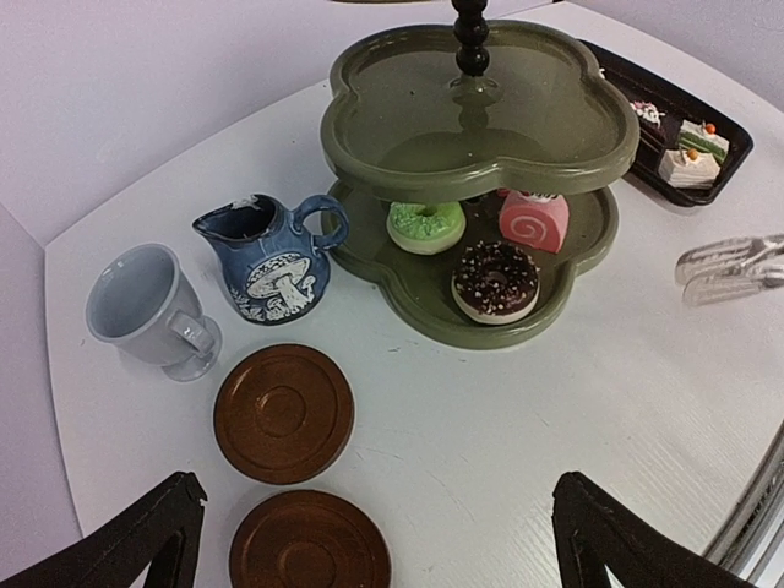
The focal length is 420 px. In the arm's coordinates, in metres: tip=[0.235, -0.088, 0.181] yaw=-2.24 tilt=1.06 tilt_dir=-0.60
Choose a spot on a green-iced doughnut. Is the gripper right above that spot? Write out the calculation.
Green-iced doughnut: at (424, 226)
Spot straight below the gripper: (416, 527)
Gap right in the picture ~ 0.017 m
Gap up in the picture ~ 0.225 m
Picture right, in the arm's axes = (cos(yaw), sin(yaw)) = (cos(-2.24), sin(-2.24)) = (-0.620, -0.784)
Picture up, in the arm's axes = (-sin(yaw), cos(yaw)) = (0.784, -0.620)
Move = gap right * picture right + gap up * picture up = 0.017 * (-0.620, -0.784) + 0.225 * (0.784, -0.620) = (0.166, -0.153) m
New position = tip + move = (0.235, -0.088) + (0.166, -0.153) = (0.401, -0.241) m
Distance to move = sqrt(0.166**2 + (-0.153)**2) = 0.226 m
Lined up (within 0.02 m)? 0.226 >= 0.02, so no
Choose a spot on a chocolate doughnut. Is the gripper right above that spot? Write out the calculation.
Chocolate doughnut: at (494, 279)
Spot straight below the gripper: (416, 527)
Gap right in the picture ~ 0.066 m
Gap up in the picture ~ 0.167 m
Picture right, in the arm's axes = (cos(yaw), sin(yaw)) = (cos(-2.24), sin(-2.24)) = (-0.620, -0.784)
Picture up, in the arm's axes = (-sin(yaw), cos(yaw)) = (0.784, -0.620)
Move = gap right * picture right + gap up * picture up = 0.066 * (-0.620, -0.784) + 0.167 * (0.784, -0.620) = (0.090, -0.155) m
New position = tip + move = (0.235, -0.088) + (0.090, -0.155) = (0.325, -0.243) m
Distance to move = sqrt(0.090**2 + (-0.155)**2) = 0.179 m
Lined up (within 0.02 m)? 0.179 >= 0.02, so no
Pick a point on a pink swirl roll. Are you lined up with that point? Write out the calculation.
Pink swirl roll: at (533, 221)
Spot straight below the gripper: (416, 527)
Gap right in the picture ~ 0.109 m
Gap up in the picture ~ 0.222 m
Picture right, in the arm's axes = (cos(yaw), sin(yaw)) = (cos(-2.24), sin(-2.24)) = (-0.620, -0.784)
Picture up, in the arm's axes = (-sin(yaw), cos(yaw)) = (0.784, -0.620)
Move = gap right * picture right + gap up * picture up = 0.109 * (-0.620, -0.784) + 0.222 * (0.784, -0.620) = (0.106, -0.223) m
New position = tip + move = (0.235, -0.088) + (0.106, -0.223) = (0.341, -0.311) m
Distance to move = sqrt(0.106**2 + (-0.223)**2) = 0.247 m
Lined up (within 0.02 m)? 0.247 >= 0.02, so no
